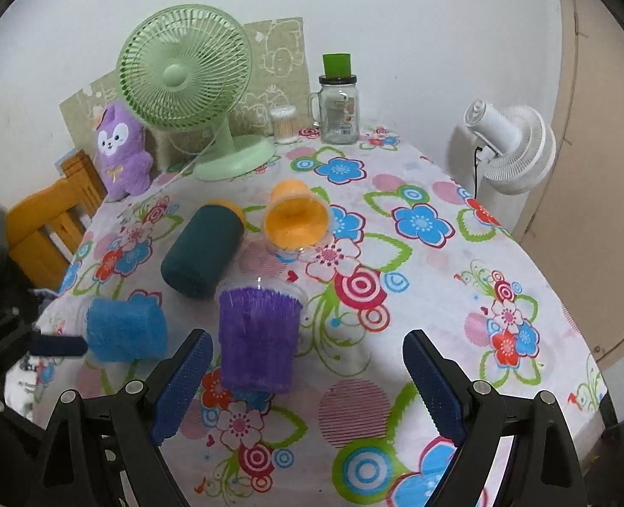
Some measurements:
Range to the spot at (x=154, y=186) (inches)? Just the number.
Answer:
18.9
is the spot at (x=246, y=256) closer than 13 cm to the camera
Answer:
no
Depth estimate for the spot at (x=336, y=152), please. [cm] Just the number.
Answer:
47.1
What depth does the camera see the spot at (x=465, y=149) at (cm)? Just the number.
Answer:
73.3
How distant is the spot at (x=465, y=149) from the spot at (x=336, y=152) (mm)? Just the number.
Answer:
573
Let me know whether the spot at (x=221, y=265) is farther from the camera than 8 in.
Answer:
yes
